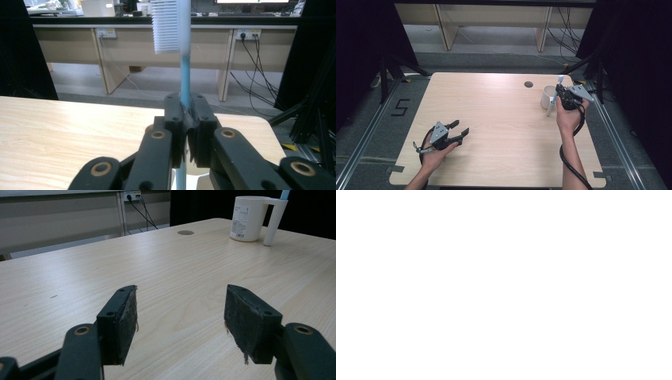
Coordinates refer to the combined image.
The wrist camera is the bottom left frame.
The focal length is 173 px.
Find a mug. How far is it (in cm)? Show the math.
Pixel: (246, 217)
Edges: (233, 215), (279, 223)
Apparent size = √((279 - 233)² + (223 - 215)²) = 47 px
Actual size ≈ 9.9 cm
Distance = focal length × actual size / apparent size = 173 × 9.9 / 47 = 36.4 cm
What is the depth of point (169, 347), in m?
0.166
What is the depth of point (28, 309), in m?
0.209
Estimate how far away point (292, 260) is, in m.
0.334
